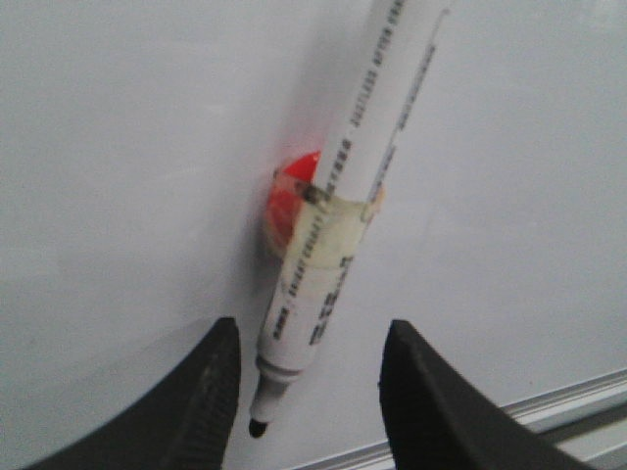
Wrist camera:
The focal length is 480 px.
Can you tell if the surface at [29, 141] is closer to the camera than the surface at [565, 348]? Yep.
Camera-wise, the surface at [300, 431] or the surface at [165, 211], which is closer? surface at [165, 211]
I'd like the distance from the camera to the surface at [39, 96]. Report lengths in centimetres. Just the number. 10.4
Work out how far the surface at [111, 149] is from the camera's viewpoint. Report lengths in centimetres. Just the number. 11.3
